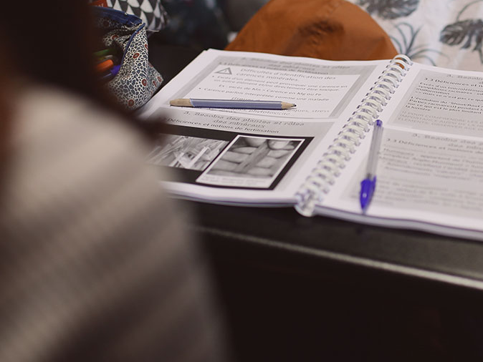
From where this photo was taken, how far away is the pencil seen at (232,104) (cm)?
around 81.3 centimetres

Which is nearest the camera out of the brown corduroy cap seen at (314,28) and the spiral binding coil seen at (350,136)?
the spiral binding coil

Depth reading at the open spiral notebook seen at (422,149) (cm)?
around 72.7 centimetres

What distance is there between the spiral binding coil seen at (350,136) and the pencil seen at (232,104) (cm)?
around 13.6 centimetres

